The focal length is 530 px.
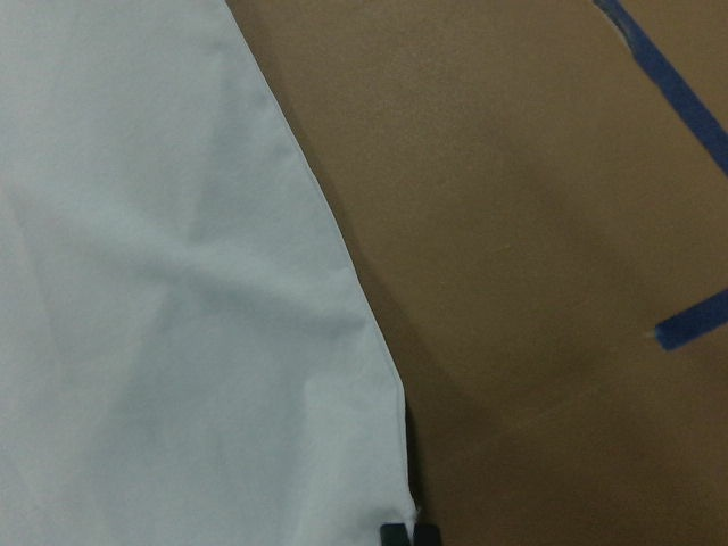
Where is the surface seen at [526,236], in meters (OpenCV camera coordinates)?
(0.063, -0.014, 0.206)

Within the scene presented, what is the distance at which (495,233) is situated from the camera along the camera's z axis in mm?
209

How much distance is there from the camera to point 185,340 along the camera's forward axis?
22.4 centimetres

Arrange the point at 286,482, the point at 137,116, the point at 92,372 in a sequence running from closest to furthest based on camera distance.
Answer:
the point at 286,482
the point at 92,372
the point at 137,116

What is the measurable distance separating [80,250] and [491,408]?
0.198m

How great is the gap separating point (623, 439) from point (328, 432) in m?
0.105

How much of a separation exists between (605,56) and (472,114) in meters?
0.059

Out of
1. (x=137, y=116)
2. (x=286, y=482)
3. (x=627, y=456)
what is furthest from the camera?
(x=137, y=116)

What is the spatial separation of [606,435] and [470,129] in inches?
5.12

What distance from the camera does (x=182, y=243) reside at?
0.235 m

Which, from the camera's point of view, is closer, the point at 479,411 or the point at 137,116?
the point at 479,411

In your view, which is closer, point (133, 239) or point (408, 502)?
point (408, 502)

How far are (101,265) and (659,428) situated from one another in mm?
238

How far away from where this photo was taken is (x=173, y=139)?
0.252 m

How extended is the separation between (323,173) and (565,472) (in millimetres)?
152

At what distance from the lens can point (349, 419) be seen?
0.654 feet

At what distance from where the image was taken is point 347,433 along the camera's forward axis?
7.81 inches

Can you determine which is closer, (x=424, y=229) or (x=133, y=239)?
(x=424, y=229)

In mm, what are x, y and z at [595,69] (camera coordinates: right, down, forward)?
(95, -83, 217)

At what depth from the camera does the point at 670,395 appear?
18.2cm

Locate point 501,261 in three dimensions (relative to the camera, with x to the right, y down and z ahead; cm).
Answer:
(5.3, -0.4, 20.6)

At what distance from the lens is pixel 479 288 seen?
0.205 m

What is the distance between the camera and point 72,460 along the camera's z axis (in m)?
0.222
